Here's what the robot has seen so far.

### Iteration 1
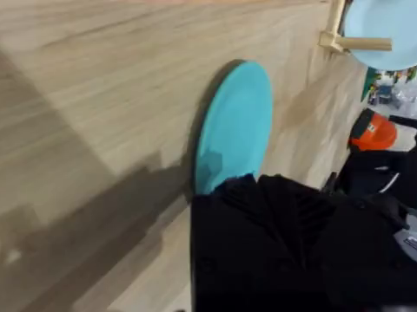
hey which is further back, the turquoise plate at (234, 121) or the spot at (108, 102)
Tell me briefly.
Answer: The turquoise plate at (234, 121) is farther.
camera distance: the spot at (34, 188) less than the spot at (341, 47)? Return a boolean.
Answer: True
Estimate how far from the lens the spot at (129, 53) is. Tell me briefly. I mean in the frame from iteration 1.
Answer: Roughly 13.1 cm.
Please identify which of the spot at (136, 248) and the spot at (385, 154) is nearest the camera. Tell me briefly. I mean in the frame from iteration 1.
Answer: The spot at (136, 248) is closest.

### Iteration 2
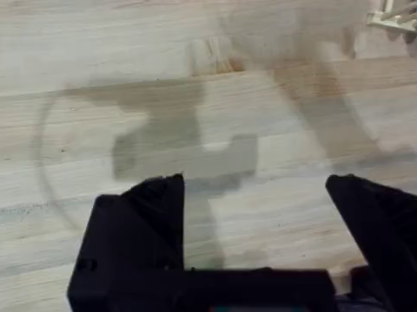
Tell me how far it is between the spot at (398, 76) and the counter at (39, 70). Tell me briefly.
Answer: Straight line: 49.6 cm.
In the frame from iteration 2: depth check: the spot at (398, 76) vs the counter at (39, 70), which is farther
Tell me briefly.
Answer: The spot at (398, 76), by depth.
